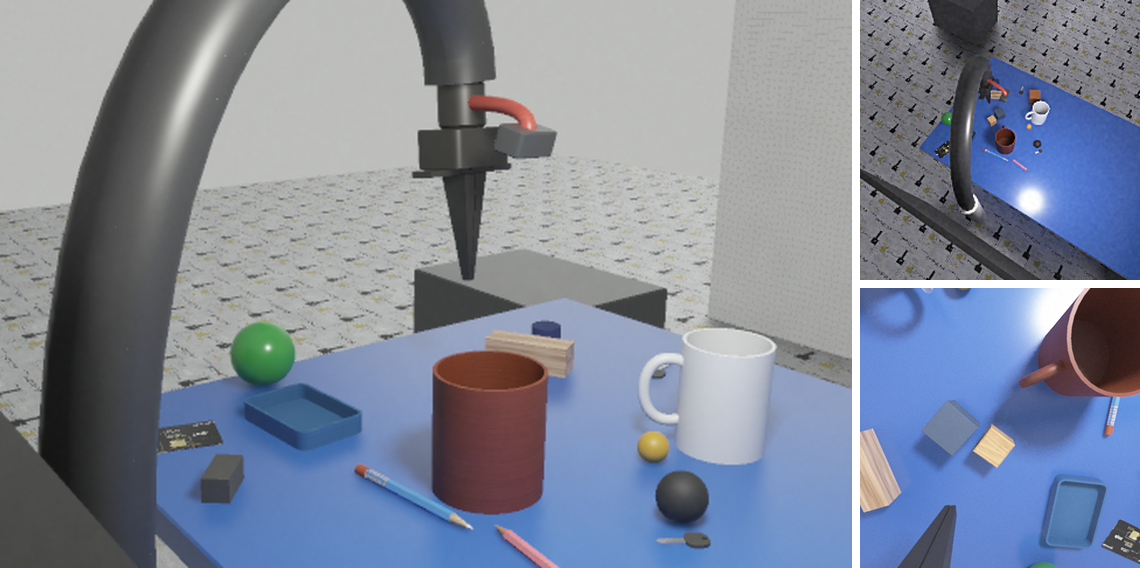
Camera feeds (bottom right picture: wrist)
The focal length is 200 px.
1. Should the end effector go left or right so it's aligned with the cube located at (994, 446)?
Right
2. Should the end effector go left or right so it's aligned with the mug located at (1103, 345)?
Right
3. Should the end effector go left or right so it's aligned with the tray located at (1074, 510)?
Right
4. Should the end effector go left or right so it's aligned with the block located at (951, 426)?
Left
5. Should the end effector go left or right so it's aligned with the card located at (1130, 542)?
Right
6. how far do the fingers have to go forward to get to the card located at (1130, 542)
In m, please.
0.121 m
